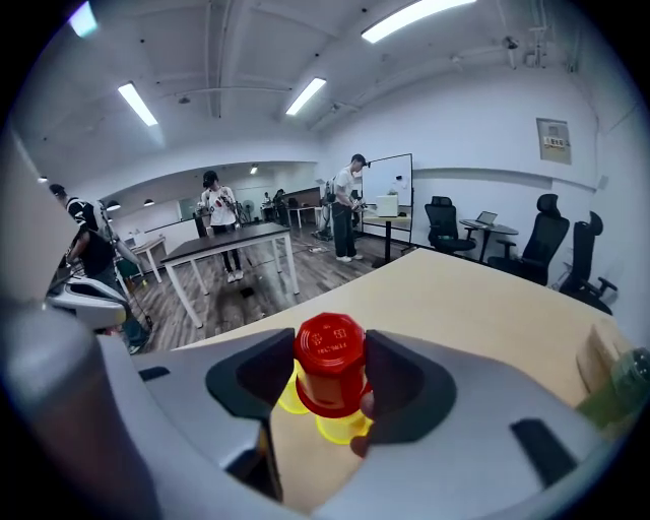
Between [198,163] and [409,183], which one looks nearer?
[409,183]

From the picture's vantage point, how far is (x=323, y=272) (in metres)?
2.191

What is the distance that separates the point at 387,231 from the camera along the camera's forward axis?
6.900 ft

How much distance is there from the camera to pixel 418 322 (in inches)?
11.63

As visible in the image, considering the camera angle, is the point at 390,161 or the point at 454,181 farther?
the point at 390,161

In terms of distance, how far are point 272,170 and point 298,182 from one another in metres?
1.070

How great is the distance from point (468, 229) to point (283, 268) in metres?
2.807

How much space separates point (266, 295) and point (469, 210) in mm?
3109

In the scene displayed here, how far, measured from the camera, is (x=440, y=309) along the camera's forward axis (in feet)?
1.049

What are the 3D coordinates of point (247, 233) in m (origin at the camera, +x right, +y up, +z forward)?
(-0.851, 0.251, 1.459)

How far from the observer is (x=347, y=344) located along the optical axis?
87mm

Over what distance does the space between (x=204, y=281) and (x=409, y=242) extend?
11.890 feet

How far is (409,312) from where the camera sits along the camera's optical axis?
329 millimetres

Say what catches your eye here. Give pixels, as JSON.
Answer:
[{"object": "red cup", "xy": [330, 365]}]

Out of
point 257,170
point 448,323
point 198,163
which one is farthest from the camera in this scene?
point 257,170

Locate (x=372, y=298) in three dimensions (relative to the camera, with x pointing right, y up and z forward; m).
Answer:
(0.114, -0.110, 0.399)

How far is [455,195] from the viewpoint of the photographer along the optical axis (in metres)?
1.914

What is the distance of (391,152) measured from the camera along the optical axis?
2531 mm
